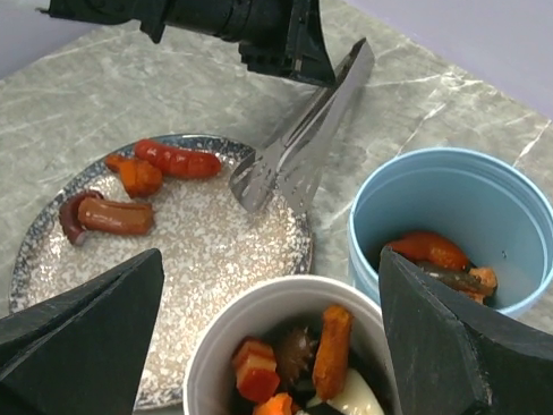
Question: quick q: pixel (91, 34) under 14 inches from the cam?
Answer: No.

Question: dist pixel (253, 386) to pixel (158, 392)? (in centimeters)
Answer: It comes to 13.0 centimeters.

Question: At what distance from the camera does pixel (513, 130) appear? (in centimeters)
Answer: Estimated at 45.0 centimeters.

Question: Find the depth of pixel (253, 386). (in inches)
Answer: Pixel (253, 386) sits about 9.6 inches away.

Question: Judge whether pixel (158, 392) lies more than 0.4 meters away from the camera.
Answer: No.

